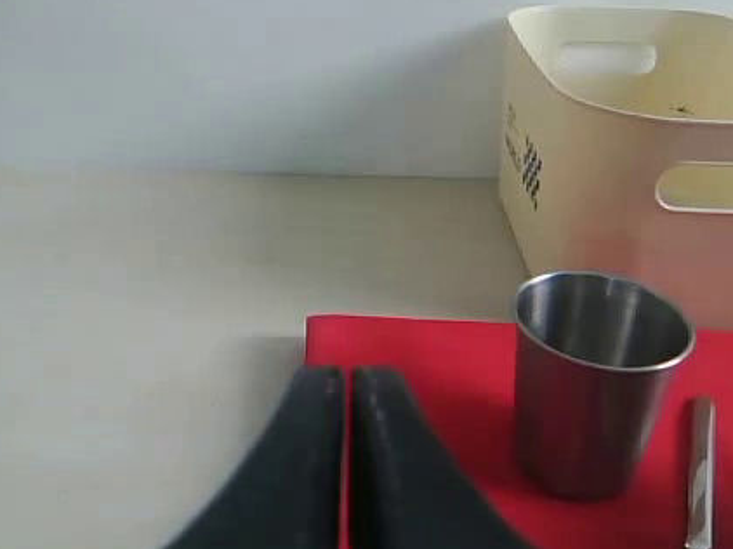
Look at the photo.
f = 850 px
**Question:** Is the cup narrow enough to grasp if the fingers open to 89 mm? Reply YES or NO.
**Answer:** YES

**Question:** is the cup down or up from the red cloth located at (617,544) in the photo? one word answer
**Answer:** up

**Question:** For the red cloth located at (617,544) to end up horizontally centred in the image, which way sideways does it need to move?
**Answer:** left

